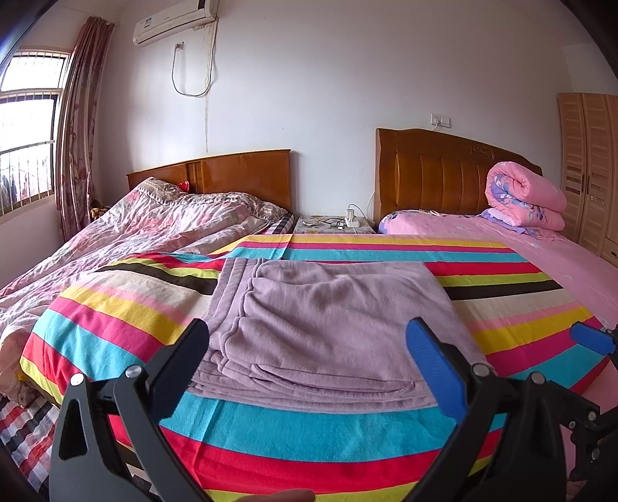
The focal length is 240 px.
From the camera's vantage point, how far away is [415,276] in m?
0.348

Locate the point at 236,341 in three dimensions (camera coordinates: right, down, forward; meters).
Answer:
(-0.068, 0.083, 0.209)

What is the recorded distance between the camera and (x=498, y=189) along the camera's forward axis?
48.48 inches

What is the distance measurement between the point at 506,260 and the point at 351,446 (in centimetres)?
61.9

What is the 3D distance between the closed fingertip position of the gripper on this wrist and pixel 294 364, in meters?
0.091

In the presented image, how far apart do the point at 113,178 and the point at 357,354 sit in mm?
2652

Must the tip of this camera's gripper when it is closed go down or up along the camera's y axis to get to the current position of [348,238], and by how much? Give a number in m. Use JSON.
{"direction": "up", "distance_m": 0.076}

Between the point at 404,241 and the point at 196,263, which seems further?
the point at 404,241

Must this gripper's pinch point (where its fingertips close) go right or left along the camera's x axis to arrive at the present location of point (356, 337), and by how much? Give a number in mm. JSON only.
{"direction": "right", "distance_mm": 50}

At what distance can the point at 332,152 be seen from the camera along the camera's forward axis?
1.590 m

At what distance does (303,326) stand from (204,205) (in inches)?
54.89

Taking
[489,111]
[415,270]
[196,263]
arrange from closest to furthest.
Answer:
[415,270] → [196,263] → [489,111]

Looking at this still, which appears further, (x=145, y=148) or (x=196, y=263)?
(x=145, y=148)

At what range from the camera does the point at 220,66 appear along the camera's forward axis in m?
1.340

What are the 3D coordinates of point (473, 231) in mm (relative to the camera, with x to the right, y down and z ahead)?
(925, -128, 1099)

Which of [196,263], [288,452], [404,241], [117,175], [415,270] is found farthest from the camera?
[117,175]

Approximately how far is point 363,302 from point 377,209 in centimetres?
146.1

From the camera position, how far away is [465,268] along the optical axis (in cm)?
46.0

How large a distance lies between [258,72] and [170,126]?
846 millimetres

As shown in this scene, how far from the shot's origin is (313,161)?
63.94 inches

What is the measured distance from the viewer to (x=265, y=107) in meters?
1.483

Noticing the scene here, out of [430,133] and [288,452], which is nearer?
[288,452]

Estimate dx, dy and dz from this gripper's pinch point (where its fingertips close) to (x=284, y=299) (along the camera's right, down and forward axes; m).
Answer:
(-0.029, 0.019, 0.151)

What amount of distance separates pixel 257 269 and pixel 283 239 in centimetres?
29.7

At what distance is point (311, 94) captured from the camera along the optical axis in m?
1.434

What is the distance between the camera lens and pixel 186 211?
138.3 cm

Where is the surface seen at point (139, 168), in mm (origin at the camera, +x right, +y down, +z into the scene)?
(-1543, -784, 1675)
